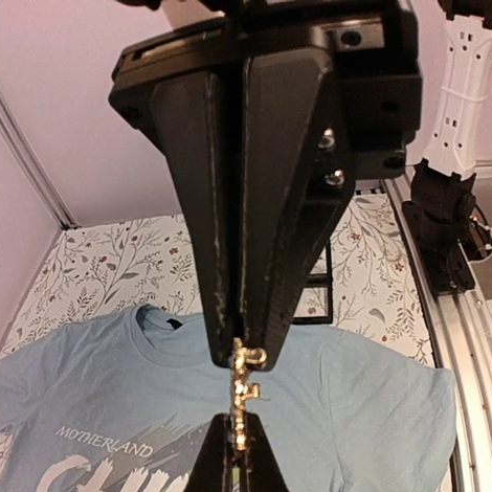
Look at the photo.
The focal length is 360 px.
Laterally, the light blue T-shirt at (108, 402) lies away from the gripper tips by 17.3 cm left.
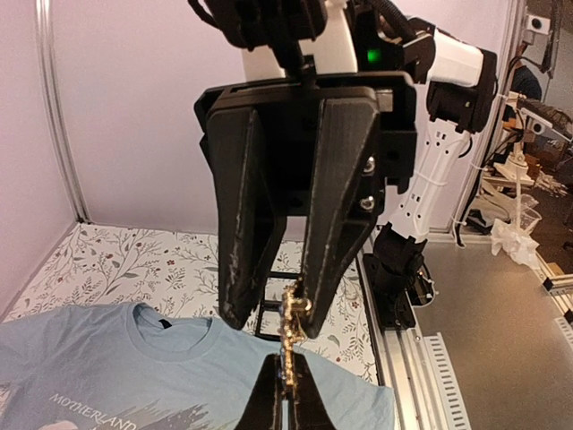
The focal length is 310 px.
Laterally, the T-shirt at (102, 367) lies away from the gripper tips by 28.5 cm left.
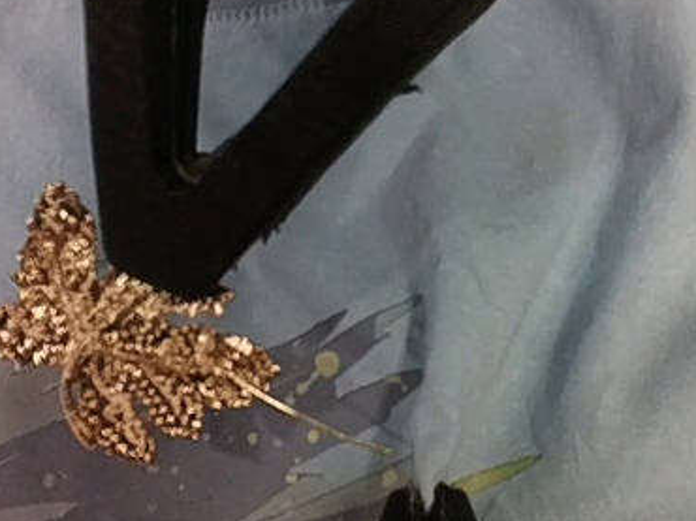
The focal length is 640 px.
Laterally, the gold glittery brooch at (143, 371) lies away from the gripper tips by 4.0 cm left.
